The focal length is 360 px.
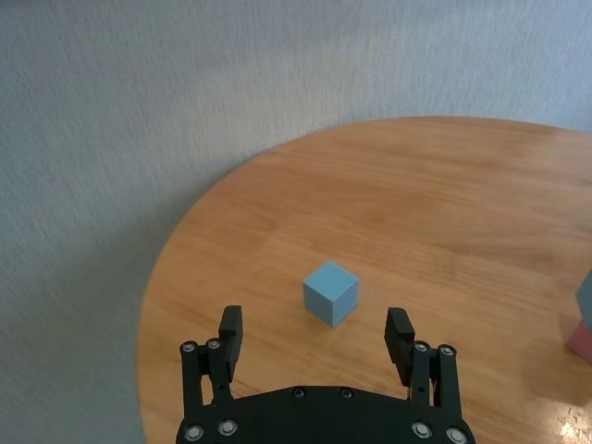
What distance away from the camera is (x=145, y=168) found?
425mm

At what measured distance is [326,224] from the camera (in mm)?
369

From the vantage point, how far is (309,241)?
35.0 cm

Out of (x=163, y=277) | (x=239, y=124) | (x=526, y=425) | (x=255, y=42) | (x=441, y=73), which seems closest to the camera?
(x=526, y=425)

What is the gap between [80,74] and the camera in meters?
0.345

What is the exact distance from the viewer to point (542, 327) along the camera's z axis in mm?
257

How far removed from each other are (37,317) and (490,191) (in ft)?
1.791

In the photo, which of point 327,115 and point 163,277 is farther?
point 327,115

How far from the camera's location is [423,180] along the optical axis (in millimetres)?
415

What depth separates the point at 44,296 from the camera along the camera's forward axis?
0.429 meters

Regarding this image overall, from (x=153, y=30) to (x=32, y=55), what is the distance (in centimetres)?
10.9

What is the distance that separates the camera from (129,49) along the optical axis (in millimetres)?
358

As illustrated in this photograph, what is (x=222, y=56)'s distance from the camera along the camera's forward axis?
0.411 metres

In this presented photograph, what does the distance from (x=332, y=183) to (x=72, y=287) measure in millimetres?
342

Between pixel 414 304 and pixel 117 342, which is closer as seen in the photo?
pixel 414 304

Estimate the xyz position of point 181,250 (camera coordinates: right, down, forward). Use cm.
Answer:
(-10.8, 2.4, 35.5)

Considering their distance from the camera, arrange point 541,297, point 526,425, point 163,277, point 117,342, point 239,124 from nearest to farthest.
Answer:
point 526,425 < point 541,297 < point 163,277 < point 239,124 < point 117,342

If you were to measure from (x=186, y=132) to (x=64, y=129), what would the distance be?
0.126 meters

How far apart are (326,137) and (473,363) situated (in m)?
0.362

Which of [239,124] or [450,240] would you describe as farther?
[239,124]

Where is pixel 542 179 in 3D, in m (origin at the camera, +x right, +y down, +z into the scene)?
(0.276, -0.051, 0.396)

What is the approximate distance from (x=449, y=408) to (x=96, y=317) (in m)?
0.486

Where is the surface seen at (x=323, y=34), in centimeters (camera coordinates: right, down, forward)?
(4.1, -24.8, 46.9)
